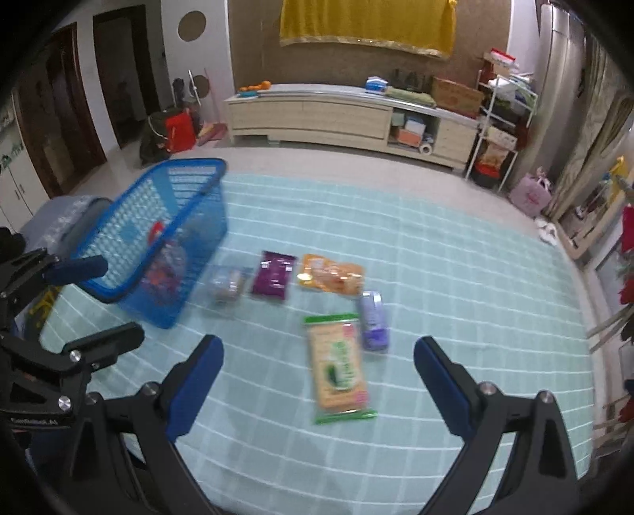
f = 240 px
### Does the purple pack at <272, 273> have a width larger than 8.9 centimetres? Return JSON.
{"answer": false}

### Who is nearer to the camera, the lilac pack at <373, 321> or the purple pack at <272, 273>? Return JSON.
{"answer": "lilac pack"}

